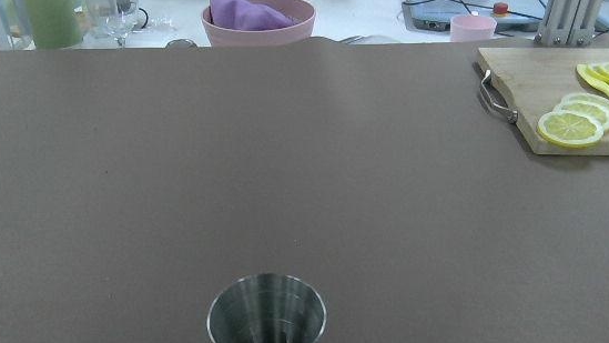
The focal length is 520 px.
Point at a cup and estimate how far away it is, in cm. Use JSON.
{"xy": [469, 28], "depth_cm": 84.9}
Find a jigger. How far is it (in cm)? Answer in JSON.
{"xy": [266, 320], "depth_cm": 23.2}
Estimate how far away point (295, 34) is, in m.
0.819
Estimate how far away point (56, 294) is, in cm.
37.1
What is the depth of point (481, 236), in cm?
41.5
